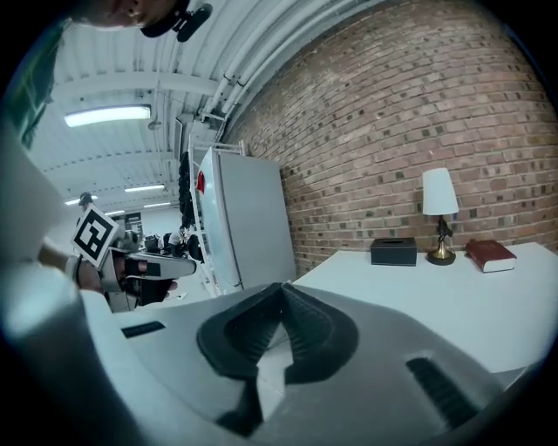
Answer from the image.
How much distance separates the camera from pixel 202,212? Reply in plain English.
That's 101.9 cm.

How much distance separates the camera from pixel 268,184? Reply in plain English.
That's 94.1 cm.

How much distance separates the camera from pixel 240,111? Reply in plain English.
That's 147.1 cm.

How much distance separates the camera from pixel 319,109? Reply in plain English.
That's 72.9 cm.

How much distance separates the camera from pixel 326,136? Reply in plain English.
That's 74.7 cm.

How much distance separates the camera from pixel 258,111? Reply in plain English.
That's 119.9 cm.

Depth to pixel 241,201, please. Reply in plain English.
I'd say 78.6 cm.

